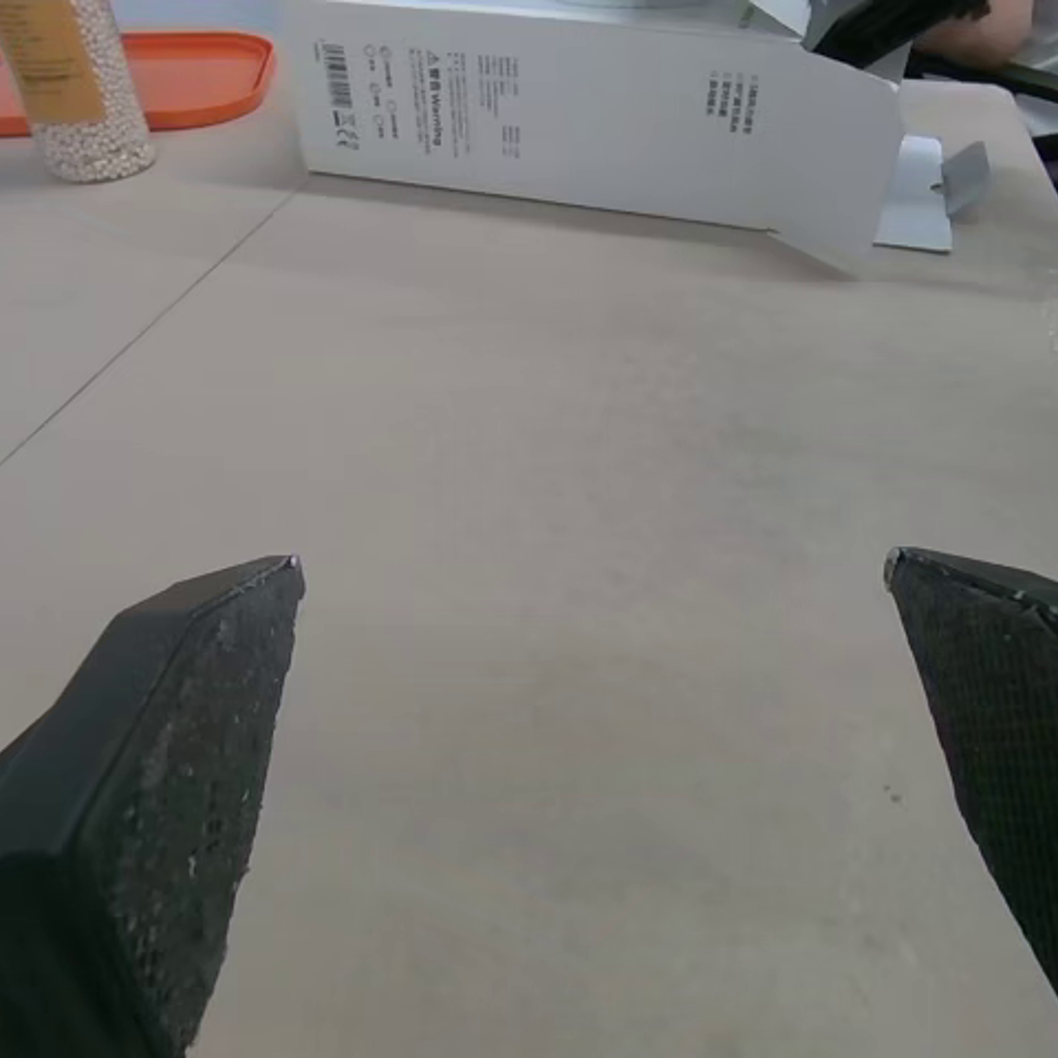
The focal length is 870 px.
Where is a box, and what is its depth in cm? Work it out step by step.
Position in the image: (671, 111)
Edges: (284, 35), (898, 146)
Size in the image = √((898 - 284)² + (146 - 35)²) = 624 px
Real size ≈ 28.6 cm
Depth = focal length × real size / size in the image = 870 × 28.6 / 624 = 39.9 cm
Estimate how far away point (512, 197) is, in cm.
43.6
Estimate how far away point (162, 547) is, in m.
0.252
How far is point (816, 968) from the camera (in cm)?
16.8
